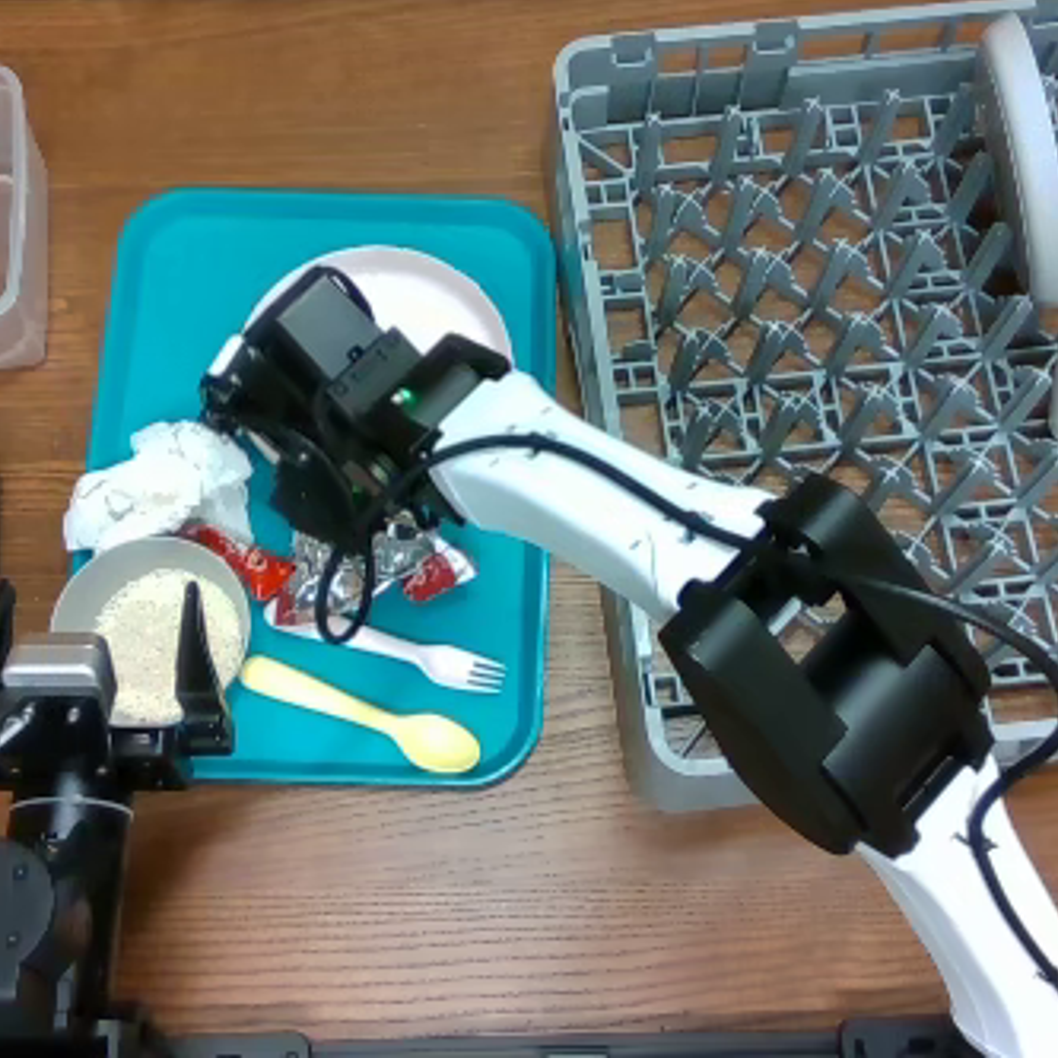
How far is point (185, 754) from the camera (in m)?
0.741
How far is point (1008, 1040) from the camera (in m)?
0.654
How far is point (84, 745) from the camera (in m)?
0.688
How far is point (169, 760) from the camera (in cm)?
69.5
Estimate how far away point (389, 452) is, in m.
0.698
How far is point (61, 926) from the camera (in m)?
0.604
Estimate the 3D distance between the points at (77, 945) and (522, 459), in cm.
28.6
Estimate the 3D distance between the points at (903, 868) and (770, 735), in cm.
9.9
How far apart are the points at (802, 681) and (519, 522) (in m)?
0.167
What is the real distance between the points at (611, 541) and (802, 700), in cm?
10.0
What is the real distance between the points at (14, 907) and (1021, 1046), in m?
0.443
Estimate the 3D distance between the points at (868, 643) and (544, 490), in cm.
14.6
